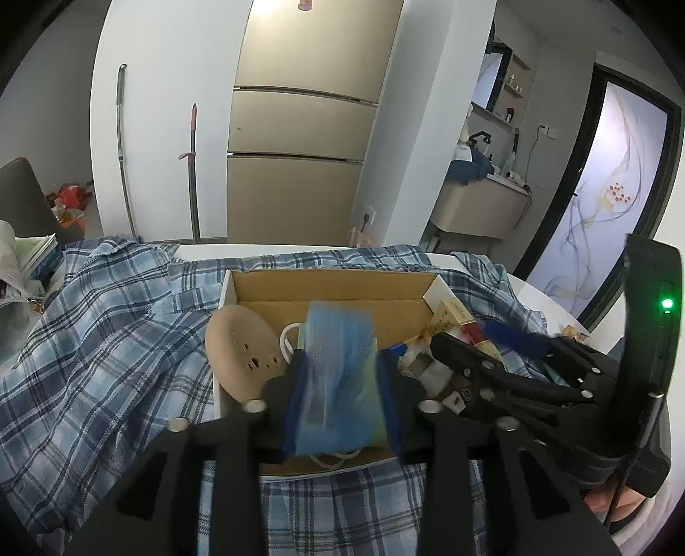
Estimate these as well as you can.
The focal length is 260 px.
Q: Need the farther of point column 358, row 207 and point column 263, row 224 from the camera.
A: Point column 358, row 207.
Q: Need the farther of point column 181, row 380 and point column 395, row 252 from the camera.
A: Point column 395, row 252.
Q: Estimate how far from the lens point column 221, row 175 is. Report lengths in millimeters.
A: Roughly 1243 mm.
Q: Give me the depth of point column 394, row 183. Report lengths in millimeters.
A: Roughly 1222 mm.
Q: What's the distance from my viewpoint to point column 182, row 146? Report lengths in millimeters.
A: Roughly 1050 mm.
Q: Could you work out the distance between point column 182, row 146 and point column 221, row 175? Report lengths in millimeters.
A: Roughly 296 mm.
